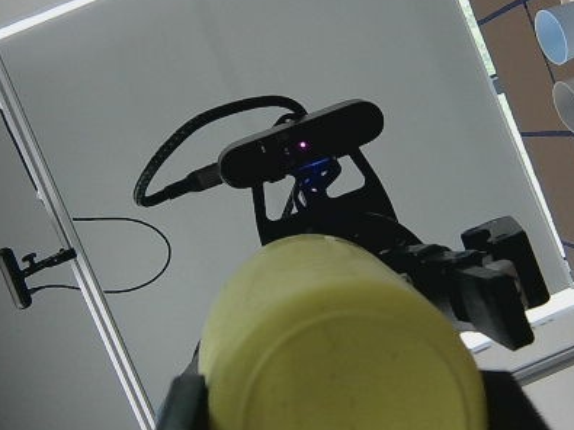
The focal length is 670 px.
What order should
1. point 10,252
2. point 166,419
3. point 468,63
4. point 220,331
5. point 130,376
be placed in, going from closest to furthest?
point 166,419 → point 220,331 → point 10,252 → point 130,376 → point 468,63

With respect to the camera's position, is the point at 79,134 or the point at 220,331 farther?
the point at 79,134

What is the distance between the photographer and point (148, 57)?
2.311m

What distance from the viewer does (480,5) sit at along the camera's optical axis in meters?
1.270

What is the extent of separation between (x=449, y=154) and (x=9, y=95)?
1.555 metres

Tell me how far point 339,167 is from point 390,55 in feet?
6.817

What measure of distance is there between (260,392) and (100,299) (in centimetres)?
124.4

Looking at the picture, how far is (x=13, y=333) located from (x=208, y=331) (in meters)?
2.456

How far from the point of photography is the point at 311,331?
0.141 m

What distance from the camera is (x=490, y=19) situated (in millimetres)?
1254

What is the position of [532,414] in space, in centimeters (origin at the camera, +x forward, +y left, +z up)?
(13.5, -4.8, -3.9)

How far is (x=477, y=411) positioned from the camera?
0.466 feet

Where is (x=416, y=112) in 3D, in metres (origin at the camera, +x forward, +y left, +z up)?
(2.345, -0.457, 0.361)

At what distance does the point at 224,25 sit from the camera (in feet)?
7.533

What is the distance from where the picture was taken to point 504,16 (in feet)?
3.896

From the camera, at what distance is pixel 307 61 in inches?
91.27

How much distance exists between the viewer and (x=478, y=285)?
0.807ft

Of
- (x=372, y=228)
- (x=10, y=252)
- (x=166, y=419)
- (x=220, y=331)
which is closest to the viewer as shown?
(x=166, y=419)

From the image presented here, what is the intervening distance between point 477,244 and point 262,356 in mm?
145

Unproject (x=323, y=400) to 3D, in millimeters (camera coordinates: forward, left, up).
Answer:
(141, -7, -38)

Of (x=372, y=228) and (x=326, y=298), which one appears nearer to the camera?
(x=326, y=298)

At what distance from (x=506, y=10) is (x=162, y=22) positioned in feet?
4.680

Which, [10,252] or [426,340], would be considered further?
[10,252]
